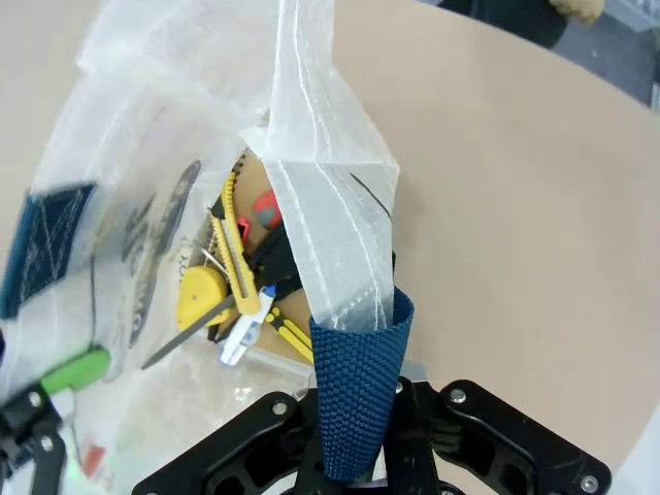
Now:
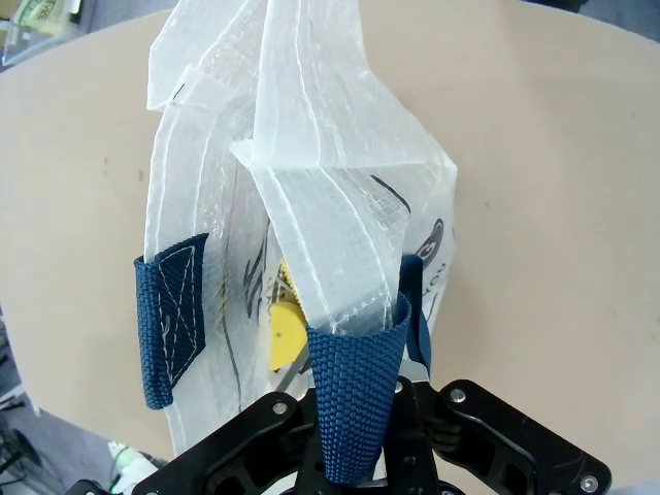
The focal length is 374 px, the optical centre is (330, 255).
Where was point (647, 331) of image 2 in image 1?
[571, 361]
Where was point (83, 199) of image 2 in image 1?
[45, 133]
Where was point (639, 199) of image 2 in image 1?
[580, 230]
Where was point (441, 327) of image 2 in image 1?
hidden
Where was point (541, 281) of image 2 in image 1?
[469, 289]
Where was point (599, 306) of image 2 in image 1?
[524, 326]
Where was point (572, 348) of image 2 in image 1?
[492, 363]
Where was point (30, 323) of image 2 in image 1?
out of view
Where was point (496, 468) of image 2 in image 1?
on the gripper
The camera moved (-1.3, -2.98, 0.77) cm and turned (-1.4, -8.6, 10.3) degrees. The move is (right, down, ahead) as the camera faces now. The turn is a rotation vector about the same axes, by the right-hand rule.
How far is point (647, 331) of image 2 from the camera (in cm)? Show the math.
Match in image 1: (571, 361)
Lens distortion: too large to triangulate
Depth ≈ 32.9 cm
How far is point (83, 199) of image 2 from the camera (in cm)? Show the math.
Match in image 1: (45, 133)
Lens distortion: too large to triangulate
Depth ≈ 38.4 cm
